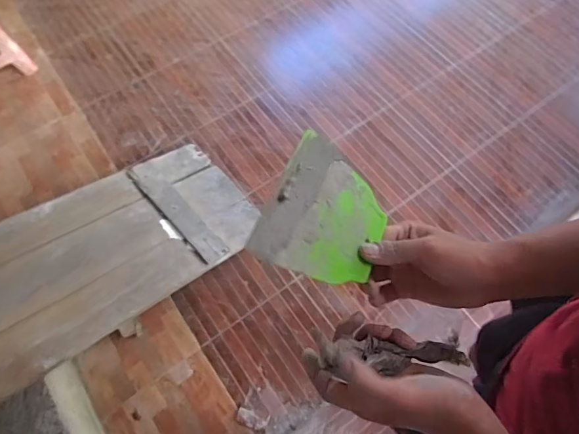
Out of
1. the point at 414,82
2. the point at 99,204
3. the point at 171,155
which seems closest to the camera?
the point at 99,204

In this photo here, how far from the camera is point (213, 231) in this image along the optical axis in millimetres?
1497

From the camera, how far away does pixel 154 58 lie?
1929 millimetres

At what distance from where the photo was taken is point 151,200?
151.5cm

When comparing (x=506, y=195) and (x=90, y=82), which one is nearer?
(x=506, y=195)

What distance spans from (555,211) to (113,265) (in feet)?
5.291

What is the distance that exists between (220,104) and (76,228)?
2.549 feet

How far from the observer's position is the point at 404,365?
340 mm

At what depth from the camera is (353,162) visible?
1.614 metres

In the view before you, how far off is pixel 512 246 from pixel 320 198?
176mm

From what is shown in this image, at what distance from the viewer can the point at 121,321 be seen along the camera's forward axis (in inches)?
50.86

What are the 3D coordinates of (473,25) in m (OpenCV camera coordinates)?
(0.912, -0.946, 1.957)

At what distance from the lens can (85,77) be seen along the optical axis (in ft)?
6.180

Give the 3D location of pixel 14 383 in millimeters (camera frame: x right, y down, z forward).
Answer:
(-713, 436, 1132)

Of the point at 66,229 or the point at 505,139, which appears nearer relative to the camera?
the point at 66,229

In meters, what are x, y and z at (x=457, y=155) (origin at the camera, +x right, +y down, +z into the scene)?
(0.697, -0.257, 1.647)

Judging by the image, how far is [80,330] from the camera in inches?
49.14

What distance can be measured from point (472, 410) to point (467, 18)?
7.172 ft

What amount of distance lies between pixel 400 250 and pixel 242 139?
1.456 m

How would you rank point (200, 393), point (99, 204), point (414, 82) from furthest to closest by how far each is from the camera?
point (414, 82) → point (99, 204) → point (200, 393)

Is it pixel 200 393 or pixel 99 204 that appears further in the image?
pixel 99 204

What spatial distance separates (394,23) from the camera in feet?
6.588

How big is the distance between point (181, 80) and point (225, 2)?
1.677 feet
